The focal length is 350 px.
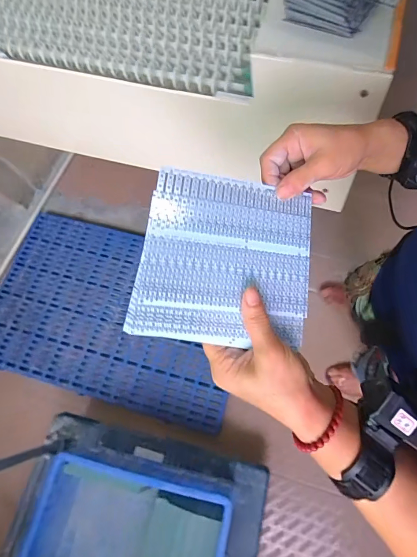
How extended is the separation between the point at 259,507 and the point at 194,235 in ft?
3.45

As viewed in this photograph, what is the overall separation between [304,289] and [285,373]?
0.08 meters

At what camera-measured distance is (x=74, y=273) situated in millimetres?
1486

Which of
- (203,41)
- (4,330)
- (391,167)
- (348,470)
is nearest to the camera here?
(348,470)

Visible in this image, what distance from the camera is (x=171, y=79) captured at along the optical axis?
592 mm

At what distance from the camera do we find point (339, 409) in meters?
0.30

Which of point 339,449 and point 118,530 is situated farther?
point 118,530

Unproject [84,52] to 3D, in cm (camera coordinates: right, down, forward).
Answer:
(-22.3, -41.7, 62.6)

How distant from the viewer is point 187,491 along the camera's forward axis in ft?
3.16

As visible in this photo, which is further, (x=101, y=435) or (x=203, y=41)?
(x=101, y=435)

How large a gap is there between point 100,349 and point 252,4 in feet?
3.88

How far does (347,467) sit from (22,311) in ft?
4.72

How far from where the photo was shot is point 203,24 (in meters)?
0.60

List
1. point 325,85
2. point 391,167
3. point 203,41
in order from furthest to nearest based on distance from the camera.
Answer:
point 203,41 > point 325,85 > point 391,167

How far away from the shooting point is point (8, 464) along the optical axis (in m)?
0.98

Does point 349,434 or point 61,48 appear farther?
point 61,48

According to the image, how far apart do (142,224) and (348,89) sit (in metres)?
1.17

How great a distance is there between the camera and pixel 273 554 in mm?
1137

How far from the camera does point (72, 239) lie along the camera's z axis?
5.019 ft

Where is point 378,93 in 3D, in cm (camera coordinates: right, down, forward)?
(23.4, -25.3, 42.0)

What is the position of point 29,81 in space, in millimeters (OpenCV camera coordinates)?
(-344, -391, 692)

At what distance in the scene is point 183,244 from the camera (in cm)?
30.8

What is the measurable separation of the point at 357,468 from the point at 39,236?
1.54 metres
